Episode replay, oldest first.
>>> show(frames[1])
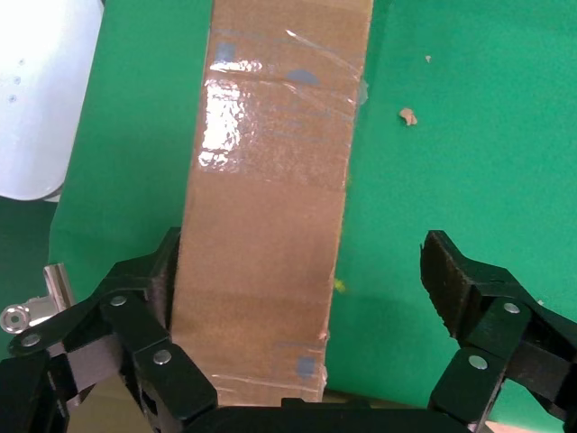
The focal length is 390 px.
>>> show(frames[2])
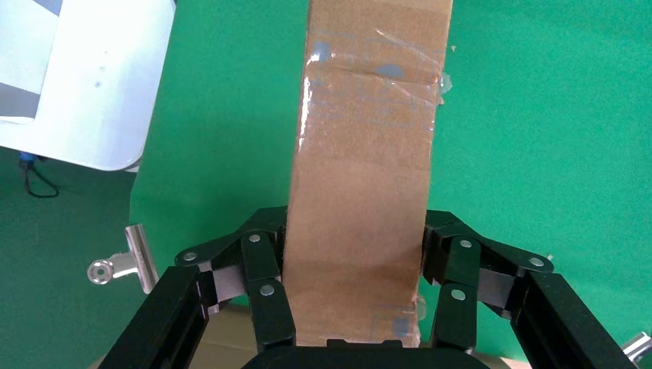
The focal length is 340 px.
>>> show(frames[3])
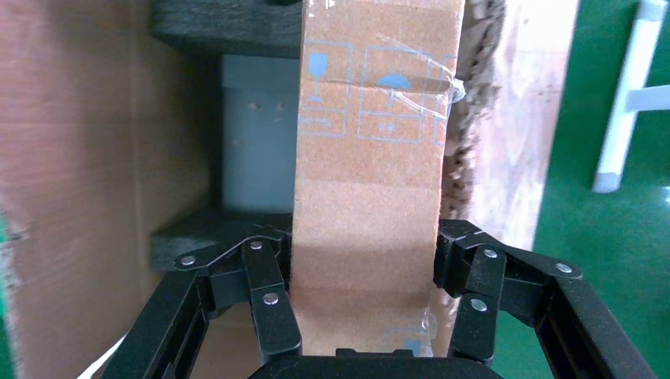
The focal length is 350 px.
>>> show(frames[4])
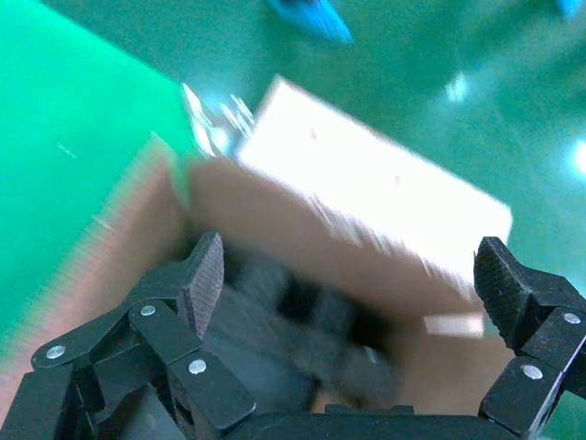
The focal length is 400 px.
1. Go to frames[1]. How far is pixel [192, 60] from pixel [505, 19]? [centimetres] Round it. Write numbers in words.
thirty-two centimetres
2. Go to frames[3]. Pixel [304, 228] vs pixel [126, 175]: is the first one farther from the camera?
no
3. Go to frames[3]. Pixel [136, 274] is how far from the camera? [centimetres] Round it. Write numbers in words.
thirty-six centimetres
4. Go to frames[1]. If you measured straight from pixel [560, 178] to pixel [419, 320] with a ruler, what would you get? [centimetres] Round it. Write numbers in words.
twenty centimetres
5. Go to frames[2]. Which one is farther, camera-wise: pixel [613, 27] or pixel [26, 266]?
pixel [26, 266]
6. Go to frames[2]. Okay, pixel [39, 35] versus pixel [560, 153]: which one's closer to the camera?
pixel [560, 153]
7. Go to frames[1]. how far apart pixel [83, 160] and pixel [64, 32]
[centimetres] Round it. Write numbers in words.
sixty-one centimetres
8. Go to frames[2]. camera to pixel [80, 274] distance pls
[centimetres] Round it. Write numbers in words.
one hundred nineteen centimetres
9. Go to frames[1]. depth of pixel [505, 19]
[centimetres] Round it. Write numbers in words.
forty centimetres
